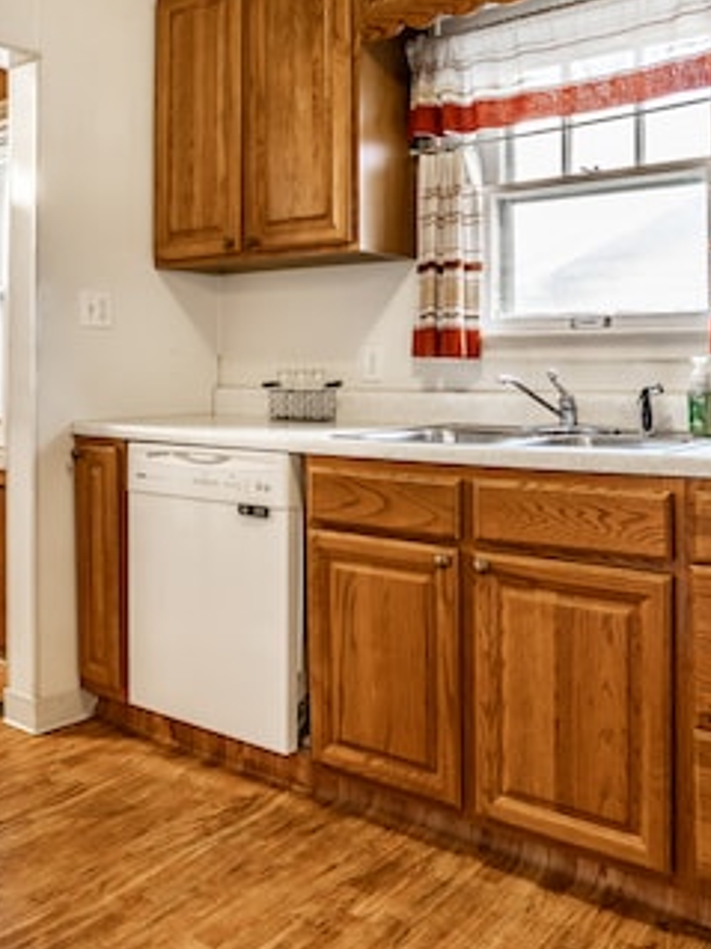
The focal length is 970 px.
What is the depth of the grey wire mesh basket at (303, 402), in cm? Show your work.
Endpoints: (267, 402), (339, 401)
Physical size ≈ 23.1 cm
Size in the image = √((339 − 267)² + (402 − 401)²) = 72 px
Distance from the camera = focal length × physical size / size in the image = 970 × 23.1 / 72 = 311.2 cm
